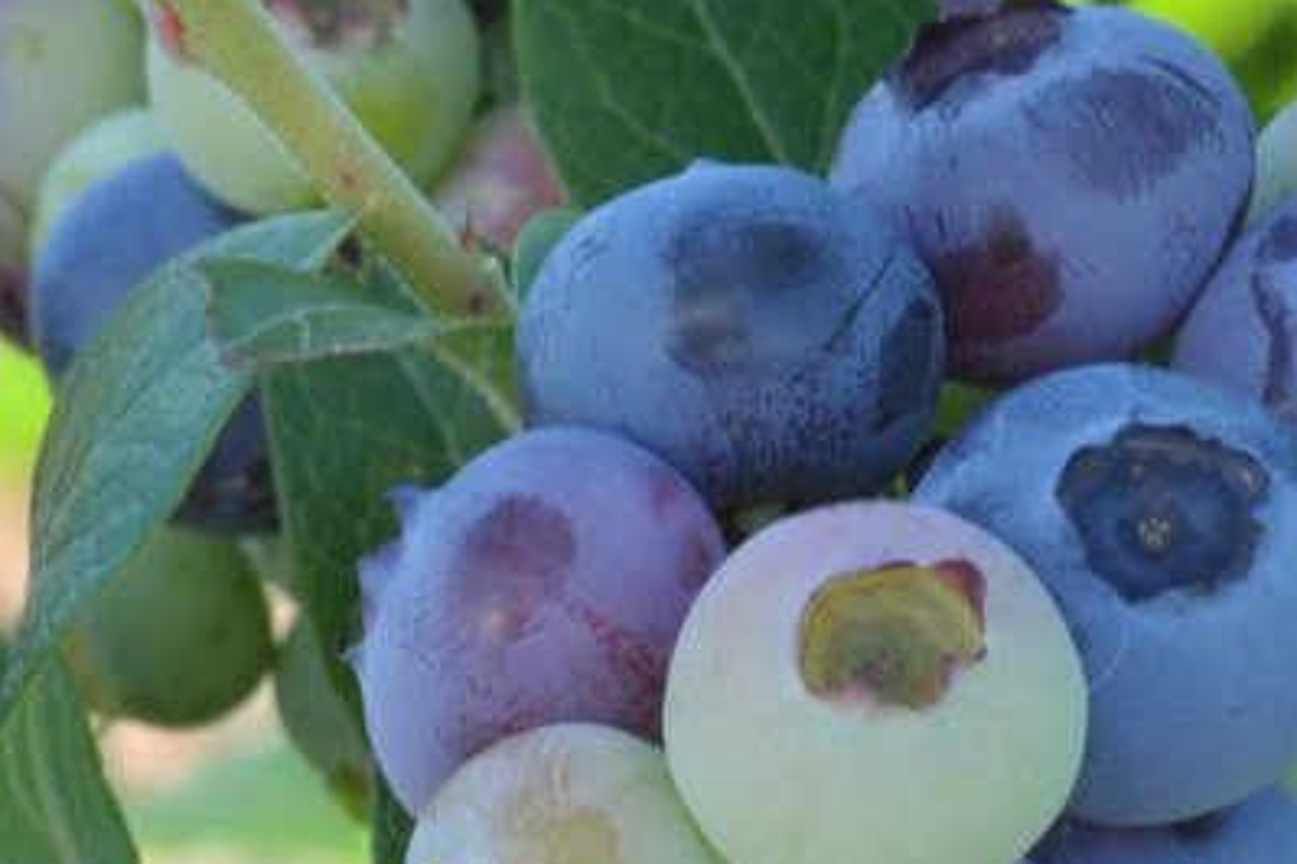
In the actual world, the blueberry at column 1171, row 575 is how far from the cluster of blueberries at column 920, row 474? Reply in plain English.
17 mm
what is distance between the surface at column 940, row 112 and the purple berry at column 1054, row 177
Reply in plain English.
It comes to 5 mm.
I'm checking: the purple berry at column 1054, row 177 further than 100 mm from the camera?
yep
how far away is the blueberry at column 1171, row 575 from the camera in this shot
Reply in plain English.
Roughly 226 mm.
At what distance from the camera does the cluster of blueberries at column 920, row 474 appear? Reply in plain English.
Estimated at 241 mm.
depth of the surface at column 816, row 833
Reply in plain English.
The surface at column 816, row 833 sits about 224 mm away.
